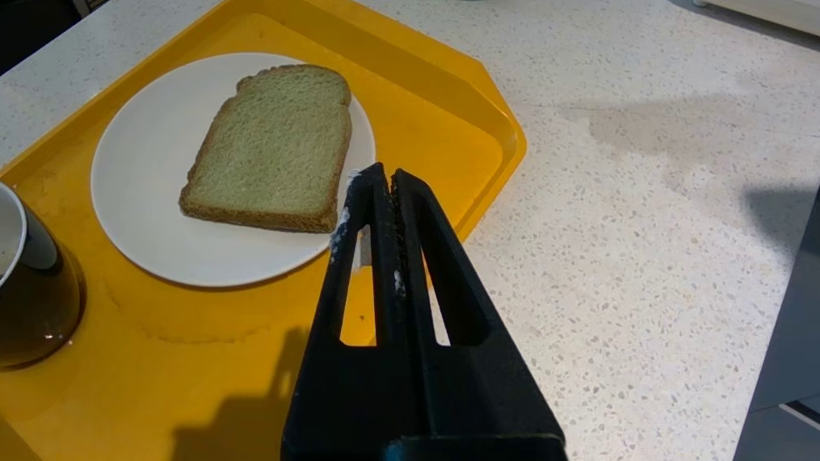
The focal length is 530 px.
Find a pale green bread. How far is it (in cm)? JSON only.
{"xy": [265, 171], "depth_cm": 35.5}
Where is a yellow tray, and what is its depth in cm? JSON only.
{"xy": [150, 405], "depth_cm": 30.4}
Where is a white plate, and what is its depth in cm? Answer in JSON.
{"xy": [197, 252], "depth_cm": 34.4}
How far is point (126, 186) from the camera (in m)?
0.367
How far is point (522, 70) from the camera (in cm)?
44.6
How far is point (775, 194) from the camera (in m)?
0.379
